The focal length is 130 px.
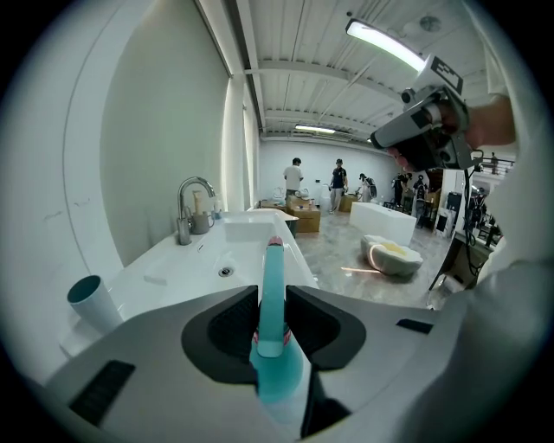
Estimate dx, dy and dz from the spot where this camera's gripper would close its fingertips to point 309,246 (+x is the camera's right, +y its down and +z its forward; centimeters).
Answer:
(53.7, 33.7, 194.8)

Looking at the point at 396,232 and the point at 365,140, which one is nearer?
the point at 396,232

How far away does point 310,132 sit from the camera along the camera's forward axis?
3.758 m

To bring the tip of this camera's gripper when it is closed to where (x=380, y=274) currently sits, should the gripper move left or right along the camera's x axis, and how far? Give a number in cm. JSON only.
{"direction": "right", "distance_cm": 127.4}

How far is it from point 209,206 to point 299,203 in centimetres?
200.2

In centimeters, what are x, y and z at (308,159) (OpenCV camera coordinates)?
(114.5, -219.5, 423.7)

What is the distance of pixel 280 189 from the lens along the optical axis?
4475 millimetres

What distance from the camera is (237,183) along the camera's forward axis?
162.6cm

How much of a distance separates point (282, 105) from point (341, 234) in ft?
10.702

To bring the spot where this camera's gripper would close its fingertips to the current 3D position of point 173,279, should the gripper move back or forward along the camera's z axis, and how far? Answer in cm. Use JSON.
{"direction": "forward", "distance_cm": 19.3}

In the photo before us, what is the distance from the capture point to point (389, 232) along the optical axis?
1.907 metres

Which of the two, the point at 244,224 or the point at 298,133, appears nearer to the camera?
the point at 244,224

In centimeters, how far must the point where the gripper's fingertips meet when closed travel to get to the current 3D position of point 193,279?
42.0

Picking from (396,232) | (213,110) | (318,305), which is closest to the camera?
(318,305)

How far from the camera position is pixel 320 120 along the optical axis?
2.807 metres

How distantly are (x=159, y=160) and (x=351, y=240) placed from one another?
2.689 m

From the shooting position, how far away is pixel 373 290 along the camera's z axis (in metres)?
1.086

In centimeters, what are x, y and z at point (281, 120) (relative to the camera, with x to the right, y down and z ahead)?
(16.7, -287.0, 313.5)

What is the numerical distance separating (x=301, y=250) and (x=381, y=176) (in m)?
5.140

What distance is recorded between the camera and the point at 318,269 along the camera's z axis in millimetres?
1502

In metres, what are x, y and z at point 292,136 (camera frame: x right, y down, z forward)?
(0.542, -2.864, 3.863)

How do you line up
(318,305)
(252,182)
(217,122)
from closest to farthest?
(318,305), (217,122), (252,182)

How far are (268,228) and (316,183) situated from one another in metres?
4.212

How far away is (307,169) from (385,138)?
465.7 centimetres

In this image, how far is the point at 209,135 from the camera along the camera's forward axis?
39.47 inches

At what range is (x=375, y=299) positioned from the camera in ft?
3.177
